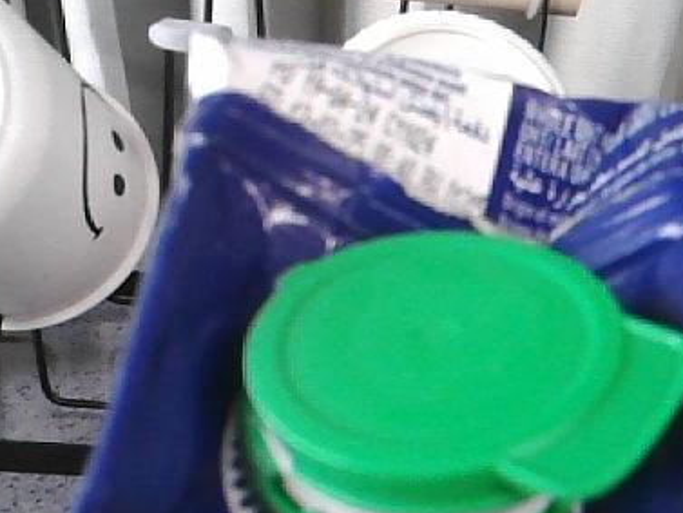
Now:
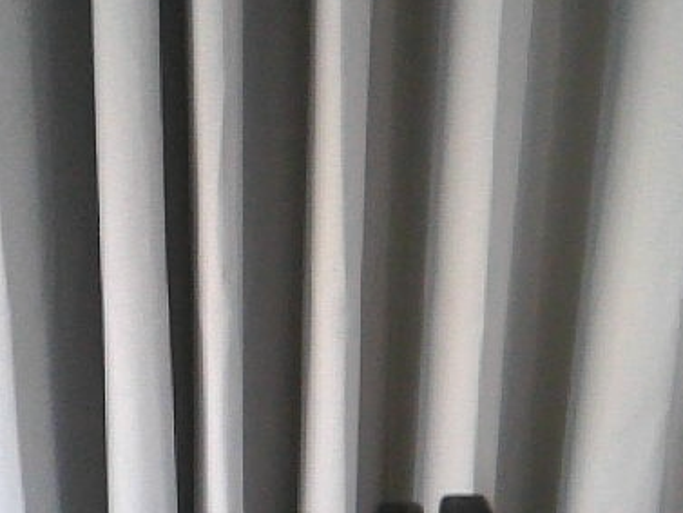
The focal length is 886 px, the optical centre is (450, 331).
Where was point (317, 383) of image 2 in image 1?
out of view
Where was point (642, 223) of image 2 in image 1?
out of view
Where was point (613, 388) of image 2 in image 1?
out of view
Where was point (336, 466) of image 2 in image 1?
out of view
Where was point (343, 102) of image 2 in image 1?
out of view
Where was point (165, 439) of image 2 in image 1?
out of view
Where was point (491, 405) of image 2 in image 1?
out of view
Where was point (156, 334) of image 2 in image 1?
out of view
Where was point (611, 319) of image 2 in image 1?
out of view
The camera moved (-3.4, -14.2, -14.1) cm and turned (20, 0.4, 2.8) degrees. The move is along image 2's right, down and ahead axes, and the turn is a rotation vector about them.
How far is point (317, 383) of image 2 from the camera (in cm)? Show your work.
In image 1: out of view, so can't triangulate
Depth ~ 54.2 cm
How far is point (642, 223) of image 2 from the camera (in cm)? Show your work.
In image 1: out of view, so can't triangulate
Depth ~ 51.7 cm
